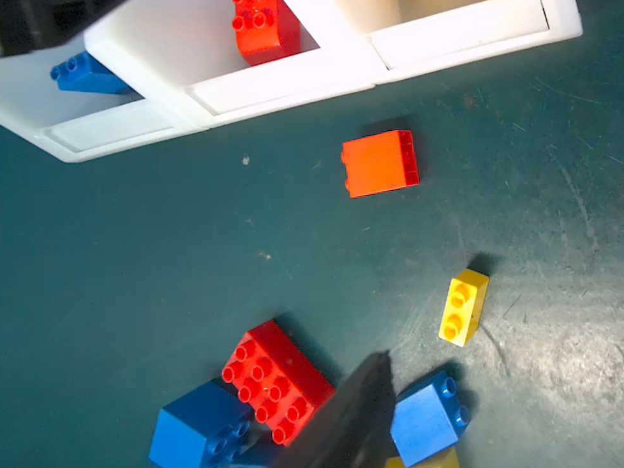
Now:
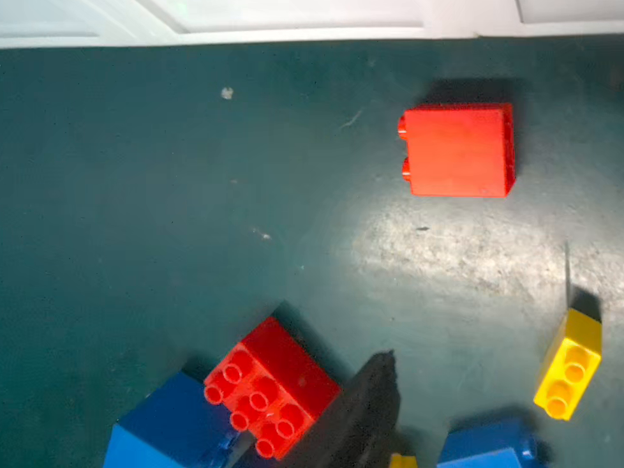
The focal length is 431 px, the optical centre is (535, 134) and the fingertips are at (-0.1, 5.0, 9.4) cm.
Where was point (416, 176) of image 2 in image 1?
[353, 184]
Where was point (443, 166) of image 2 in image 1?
[369, 173]
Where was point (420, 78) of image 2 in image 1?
[357, 125]
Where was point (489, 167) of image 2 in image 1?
[395, 167]
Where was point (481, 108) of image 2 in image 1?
[387, 132]
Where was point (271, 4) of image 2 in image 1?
[260, 88]
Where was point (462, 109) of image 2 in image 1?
[376, 135]
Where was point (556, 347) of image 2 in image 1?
[449, 290]
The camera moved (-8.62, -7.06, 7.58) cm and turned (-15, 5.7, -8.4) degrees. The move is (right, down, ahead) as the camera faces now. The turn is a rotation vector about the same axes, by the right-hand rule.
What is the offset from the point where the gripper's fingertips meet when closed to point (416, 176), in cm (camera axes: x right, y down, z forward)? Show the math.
Match in image 1: (353, 184)
Lens distortion: small
Corrected for the turn = (353, 184) rotated by (15, -5.7, 8.4) degrees = (300, 38)
Parallax in y = 38 - 176 = -138 px
Pixels from centre = 38 - 134 = -96 px
Depth = (focal length · move down - pixels from centre · move ahead) / parallax = (431 · (-7.06) - (-96) · 7.58) / (-138) = (-3042.86 - (-727.68)) / (-138) = -2315.18 / (-138) = 16.8 cm
Right of the camera = (x - centre x) · depth / focal length = (416 - 535) · 16.8 / 431 = -4.6 cm
Down from the camera = (y - centre y) · depth / focal length = (176 - 134) · 16.8 / 431 = 1.6 cm
From the fingertips = (right, down, depth) - fingertips = (-4.6, 1.6, 16.8) - (-0.1, 5.0, 9.4) = (-4.5, -3.4, 7.4) cm
Between the fingers? no
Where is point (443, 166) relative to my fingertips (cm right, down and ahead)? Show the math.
Match in image 1: (369, 173)
Lens distortion: small
Corrected for the turn = (369, 173) rotated by (15, -5.7, 8.4) degrees = (318, 29)
Parallax in y = 29 - 166 = -137 px
Pixels from centre = 29 - 134 = -105 px
Depth = (focal length · move down - pixels from centre · move ahead) / parallax = (431 · (-7.06) - (-105) · 7.58) / (-137) = (-3042.86 - (-795.9)) / (-137) = -2246.96 / (-137) = 16.4 cm
Right of the camera = (x - centre x) · depth / focal length = (443 - 535) · 16.4 / 431 = -3.5 cm
Down from the camera = (y - centre y) · depth / focal length = (166 - 134) · 16.4 / 431 = 1.2 cm
From the fingertips = (right, down, depth) - fingertips = (-3.5, 1.2, 16.4) - (-0.1, 5.0, 9.4) = (-3.4, -3.8, 7.0) cm
Between the fingers? no
